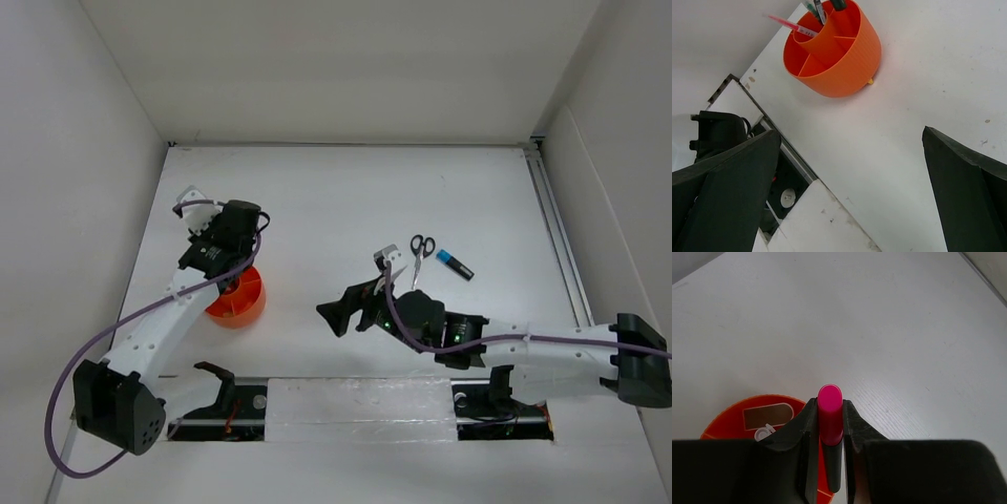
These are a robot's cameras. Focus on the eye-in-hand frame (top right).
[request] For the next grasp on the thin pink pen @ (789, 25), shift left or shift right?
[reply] Left
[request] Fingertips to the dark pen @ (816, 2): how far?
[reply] Around 261 mm
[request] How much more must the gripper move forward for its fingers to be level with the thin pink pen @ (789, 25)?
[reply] Around 241 mm
